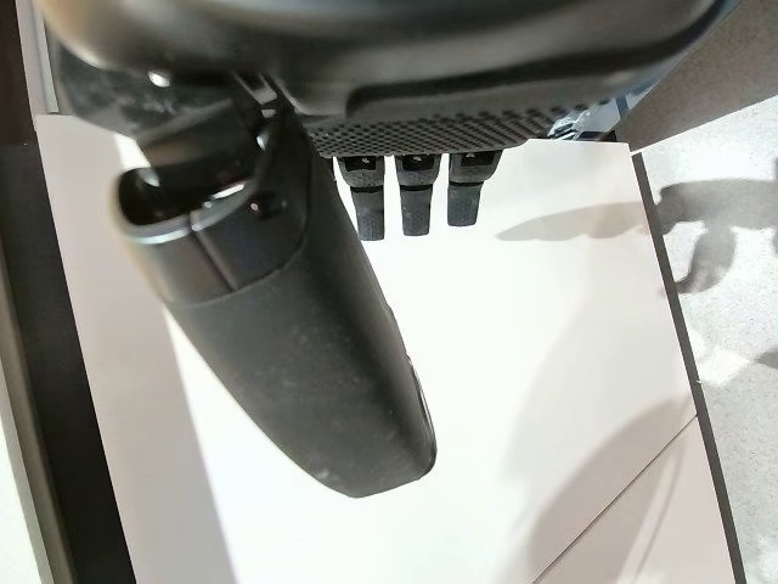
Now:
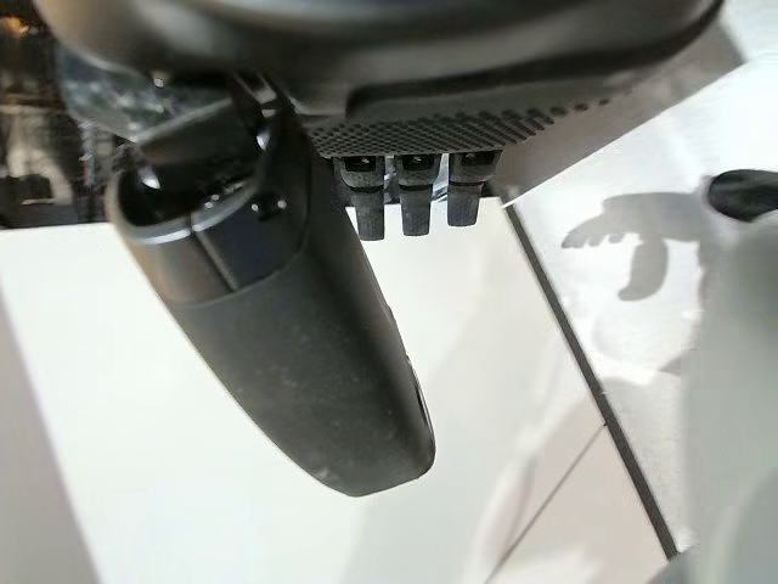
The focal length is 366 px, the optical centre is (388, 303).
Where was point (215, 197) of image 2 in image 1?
on the gripper
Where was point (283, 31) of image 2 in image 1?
on the gripper
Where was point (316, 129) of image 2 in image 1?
on the gripper
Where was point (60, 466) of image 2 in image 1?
[187, 378]
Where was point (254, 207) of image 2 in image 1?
on the gripper
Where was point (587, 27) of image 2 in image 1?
on the gripper
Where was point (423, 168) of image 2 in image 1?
on the gripper
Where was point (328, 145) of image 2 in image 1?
on the gripper
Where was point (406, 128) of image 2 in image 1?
on the gripper
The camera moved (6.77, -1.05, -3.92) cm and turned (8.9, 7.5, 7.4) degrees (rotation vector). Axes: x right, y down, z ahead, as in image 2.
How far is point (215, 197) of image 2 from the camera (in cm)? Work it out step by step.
In image 1: it moves with the camera, so can't triangulate
Depth: about 4.9 cm
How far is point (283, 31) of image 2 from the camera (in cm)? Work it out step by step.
In image 1: it moves with the camera, so can't triangulate
Depth: about 4.1 cm
